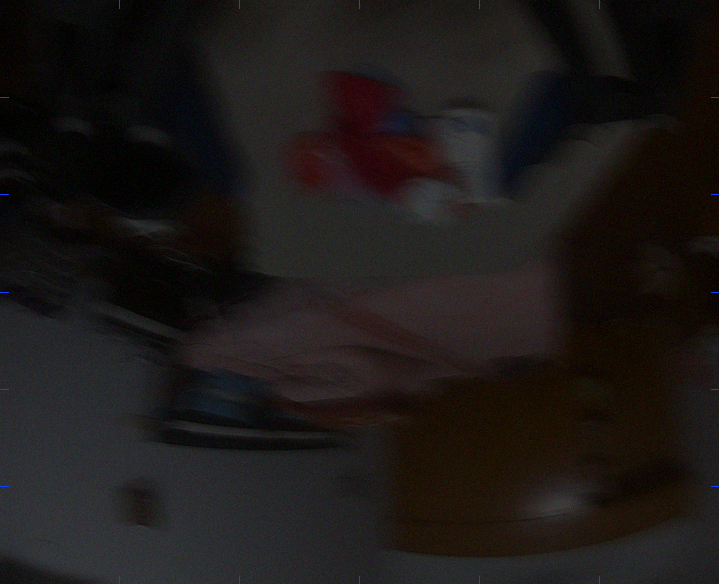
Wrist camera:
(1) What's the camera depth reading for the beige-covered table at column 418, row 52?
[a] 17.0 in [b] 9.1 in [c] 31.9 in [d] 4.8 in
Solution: b
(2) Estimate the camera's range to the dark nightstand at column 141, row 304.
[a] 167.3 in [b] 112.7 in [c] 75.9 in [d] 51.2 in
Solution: d
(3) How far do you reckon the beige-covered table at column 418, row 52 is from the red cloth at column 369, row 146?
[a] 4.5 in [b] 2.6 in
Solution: a
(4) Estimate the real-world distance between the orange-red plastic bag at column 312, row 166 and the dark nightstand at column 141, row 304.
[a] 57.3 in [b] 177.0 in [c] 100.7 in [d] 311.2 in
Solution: a
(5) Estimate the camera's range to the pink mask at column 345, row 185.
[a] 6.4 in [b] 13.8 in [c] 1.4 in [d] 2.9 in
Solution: b
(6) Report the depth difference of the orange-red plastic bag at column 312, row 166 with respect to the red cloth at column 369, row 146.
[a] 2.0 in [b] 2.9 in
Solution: a
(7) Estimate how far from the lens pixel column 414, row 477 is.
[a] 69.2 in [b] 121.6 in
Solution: b
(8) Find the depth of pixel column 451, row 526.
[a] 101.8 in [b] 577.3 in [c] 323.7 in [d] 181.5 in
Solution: a
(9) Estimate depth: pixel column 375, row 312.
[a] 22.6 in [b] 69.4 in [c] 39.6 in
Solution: c
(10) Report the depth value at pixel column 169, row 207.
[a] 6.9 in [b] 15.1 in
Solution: b
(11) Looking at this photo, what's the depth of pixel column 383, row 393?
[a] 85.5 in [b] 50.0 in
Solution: b
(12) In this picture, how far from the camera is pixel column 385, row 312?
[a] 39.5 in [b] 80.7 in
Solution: a
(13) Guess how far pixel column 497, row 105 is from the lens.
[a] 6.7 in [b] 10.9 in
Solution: b
